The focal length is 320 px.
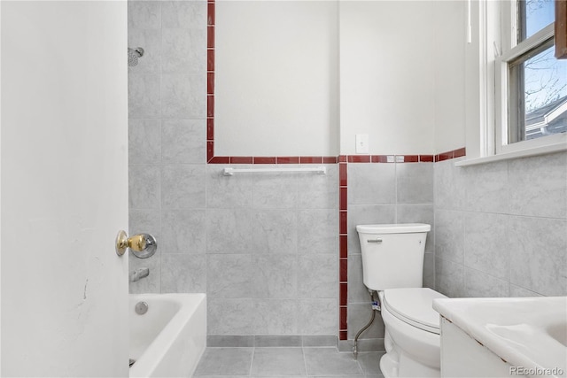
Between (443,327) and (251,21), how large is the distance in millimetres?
2060

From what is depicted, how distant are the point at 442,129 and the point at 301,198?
0.97m

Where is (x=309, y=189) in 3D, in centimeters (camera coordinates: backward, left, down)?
(-210, -17, 0)

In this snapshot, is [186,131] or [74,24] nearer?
[74,24]

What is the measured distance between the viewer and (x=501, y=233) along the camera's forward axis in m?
1.45

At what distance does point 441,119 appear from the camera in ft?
6.57

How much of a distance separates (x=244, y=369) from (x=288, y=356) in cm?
29

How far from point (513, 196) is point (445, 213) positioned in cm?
58

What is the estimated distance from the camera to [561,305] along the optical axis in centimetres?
68

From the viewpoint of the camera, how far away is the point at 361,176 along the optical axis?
205cm

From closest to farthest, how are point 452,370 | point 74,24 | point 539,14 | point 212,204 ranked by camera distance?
point 74,24 → point 452,370 → point 539,14 → point 212,204

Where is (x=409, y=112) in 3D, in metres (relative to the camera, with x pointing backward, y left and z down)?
(-2.09, -0.81, -0.49)

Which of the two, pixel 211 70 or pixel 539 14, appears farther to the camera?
pixel 211 70

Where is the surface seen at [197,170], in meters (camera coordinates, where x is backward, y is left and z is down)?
(-2.09, 0.56, -0.12)

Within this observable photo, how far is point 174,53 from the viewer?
82.6 inches

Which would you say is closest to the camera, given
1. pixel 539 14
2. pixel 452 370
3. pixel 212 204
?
pixel 452 370

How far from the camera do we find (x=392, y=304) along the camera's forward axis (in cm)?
154

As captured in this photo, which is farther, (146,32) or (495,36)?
(146,32)

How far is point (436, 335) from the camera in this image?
4.26 ft

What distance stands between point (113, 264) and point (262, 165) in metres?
1.45

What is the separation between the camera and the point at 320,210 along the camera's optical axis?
210 cm

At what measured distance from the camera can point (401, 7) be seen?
2074 millimetres

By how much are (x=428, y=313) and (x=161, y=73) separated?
6.69 ft
